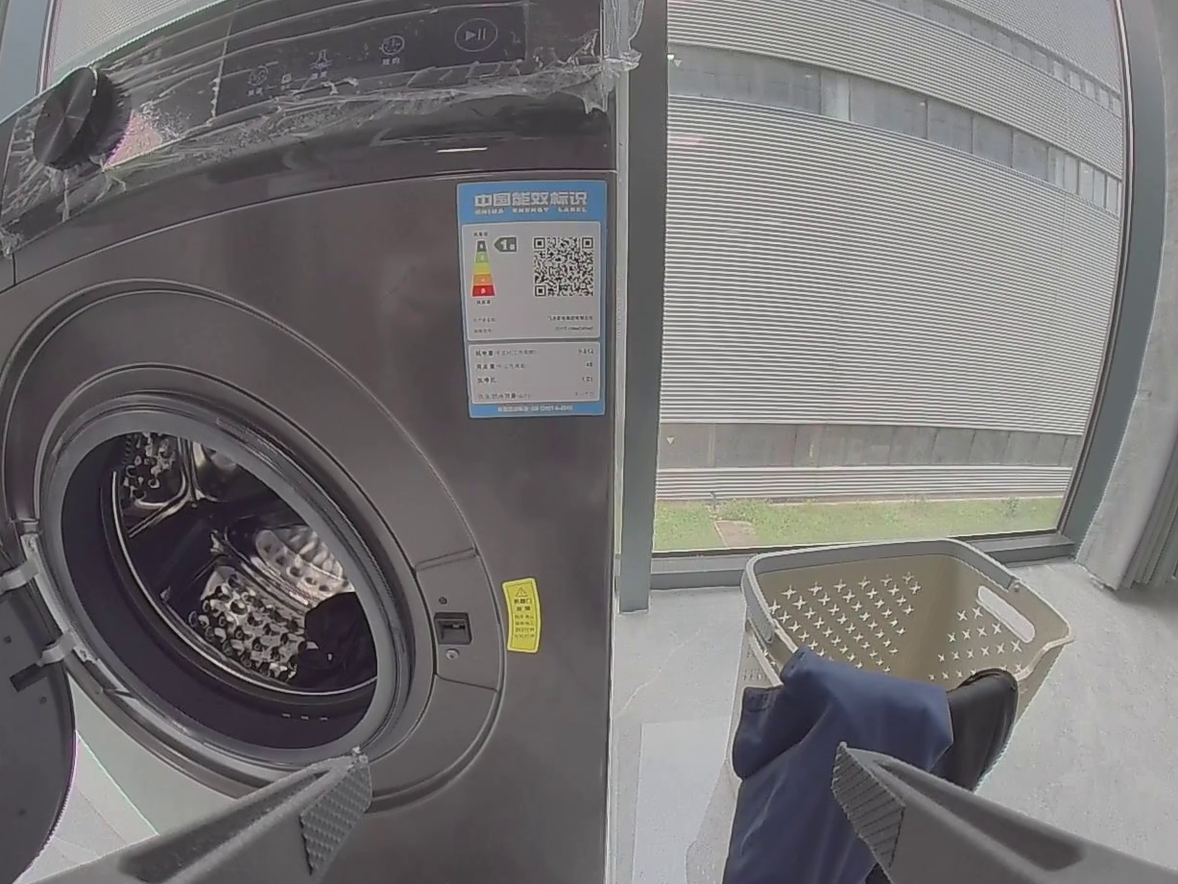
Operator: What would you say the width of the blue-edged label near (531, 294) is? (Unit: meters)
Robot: Approx. 0.066 m.
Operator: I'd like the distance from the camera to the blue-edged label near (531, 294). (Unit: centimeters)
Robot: Approx. 21.3 cm.
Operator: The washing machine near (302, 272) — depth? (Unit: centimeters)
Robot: Approx. 20.2 cm.
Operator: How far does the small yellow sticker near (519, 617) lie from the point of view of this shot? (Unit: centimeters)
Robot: Approx. 28.8 cm.
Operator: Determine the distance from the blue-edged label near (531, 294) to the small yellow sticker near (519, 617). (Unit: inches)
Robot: Approx. 7.0 in.
